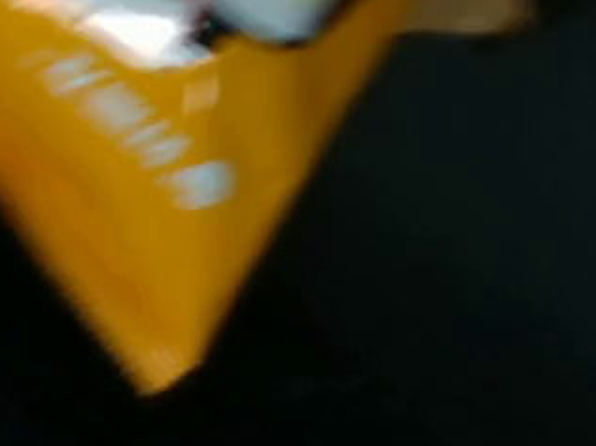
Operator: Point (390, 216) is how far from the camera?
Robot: 0.296 metres
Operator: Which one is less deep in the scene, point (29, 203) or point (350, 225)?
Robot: point (29, 203)
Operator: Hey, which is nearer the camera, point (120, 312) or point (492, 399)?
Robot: point (120, 312)
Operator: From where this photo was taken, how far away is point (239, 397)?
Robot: 0.280 metres
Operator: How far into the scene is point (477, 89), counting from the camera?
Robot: 0.309 metres
